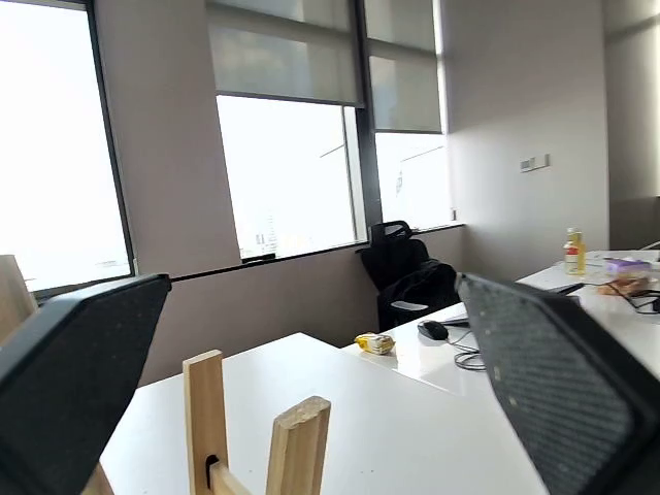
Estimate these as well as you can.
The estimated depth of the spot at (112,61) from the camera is 133 cm.
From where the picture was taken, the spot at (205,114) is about 152 cm away.
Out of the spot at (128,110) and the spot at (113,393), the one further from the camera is the spot at (128,110).
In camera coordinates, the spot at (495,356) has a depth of 8 cm.
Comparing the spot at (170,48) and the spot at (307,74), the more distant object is the spot at (307,74).
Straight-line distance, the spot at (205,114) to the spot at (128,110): 33 cm.
